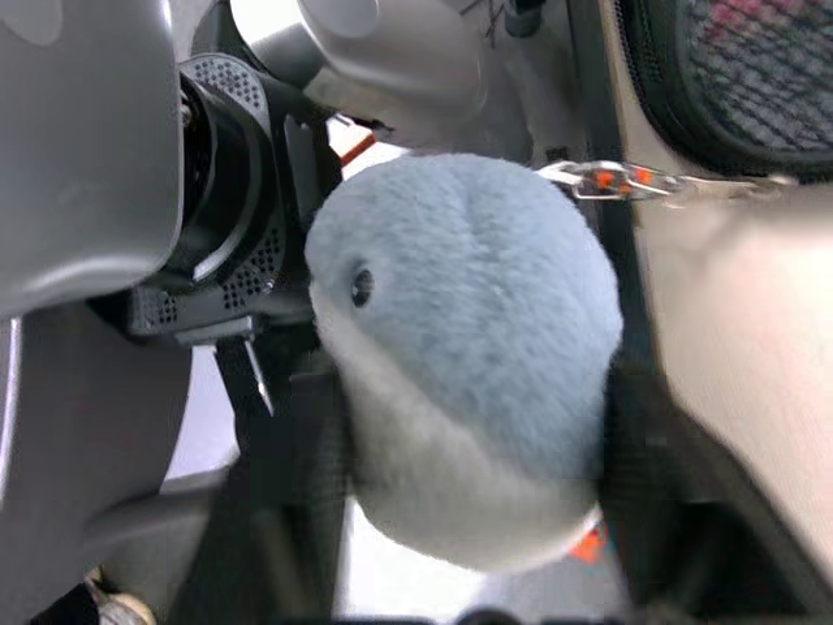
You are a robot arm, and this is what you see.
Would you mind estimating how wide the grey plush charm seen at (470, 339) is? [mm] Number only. 47
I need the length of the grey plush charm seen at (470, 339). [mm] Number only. 71
